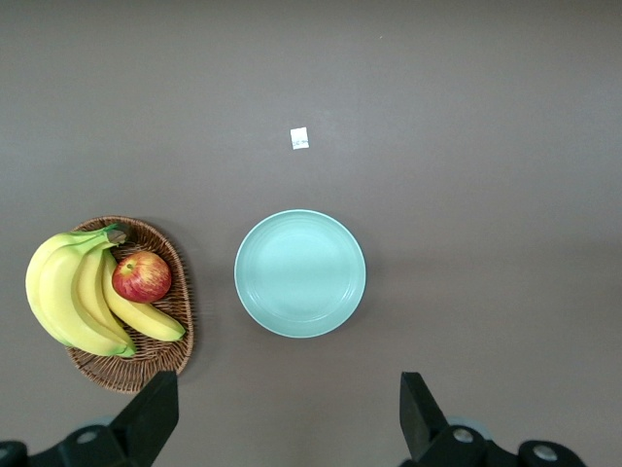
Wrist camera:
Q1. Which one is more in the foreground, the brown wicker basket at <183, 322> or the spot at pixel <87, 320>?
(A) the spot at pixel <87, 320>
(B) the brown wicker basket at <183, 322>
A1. A

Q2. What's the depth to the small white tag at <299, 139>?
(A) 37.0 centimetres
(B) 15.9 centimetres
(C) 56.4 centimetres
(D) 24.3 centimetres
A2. C

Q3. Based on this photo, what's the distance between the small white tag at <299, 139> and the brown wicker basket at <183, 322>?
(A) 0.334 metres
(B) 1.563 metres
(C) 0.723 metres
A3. A

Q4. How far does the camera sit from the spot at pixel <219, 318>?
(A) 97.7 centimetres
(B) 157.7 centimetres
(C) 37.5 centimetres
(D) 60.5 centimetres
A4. D

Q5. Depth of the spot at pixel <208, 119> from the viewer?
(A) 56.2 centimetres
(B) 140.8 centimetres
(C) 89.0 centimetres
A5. A

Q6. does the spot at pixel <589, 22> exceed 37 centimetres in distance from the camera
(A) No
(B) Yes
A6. B

